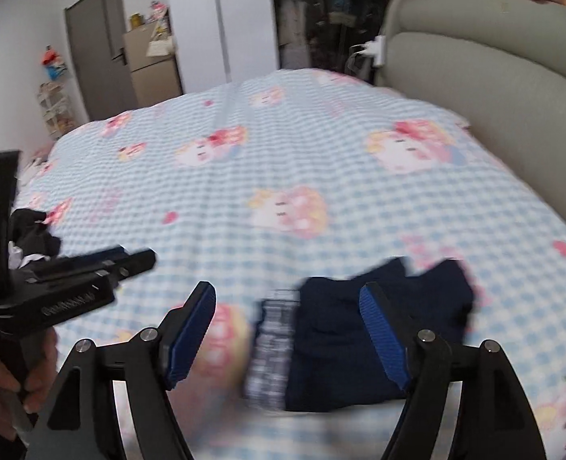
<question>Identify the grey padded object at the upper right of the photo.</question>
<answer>It is the headboard of a bed.</answer>
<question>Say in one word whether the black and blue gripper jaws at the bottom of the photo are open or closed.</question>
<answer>Open</answer>
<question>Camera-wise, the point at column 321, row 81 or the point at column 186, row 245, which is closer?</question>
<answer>The point at column 186, row 245</answer>
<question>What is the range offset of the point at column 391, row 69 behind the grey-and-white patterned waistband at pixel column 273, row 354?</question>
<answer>660 mm</answer>
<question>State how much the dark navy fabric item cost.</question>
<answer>Can't tell from the photo.</answer>
